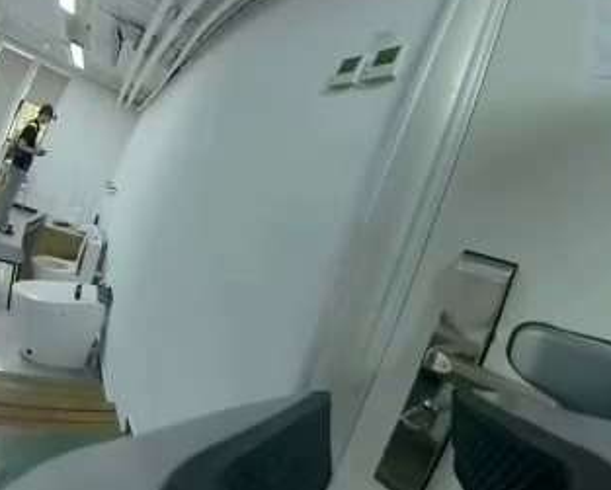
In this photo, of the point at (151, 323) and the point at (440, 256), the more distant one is the point at (151, 323).
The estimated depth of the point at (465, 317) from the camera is 11.6 inches.
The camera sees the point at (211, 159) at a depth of 43.8 inches.
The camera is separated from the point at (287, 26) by 41.6 inches.
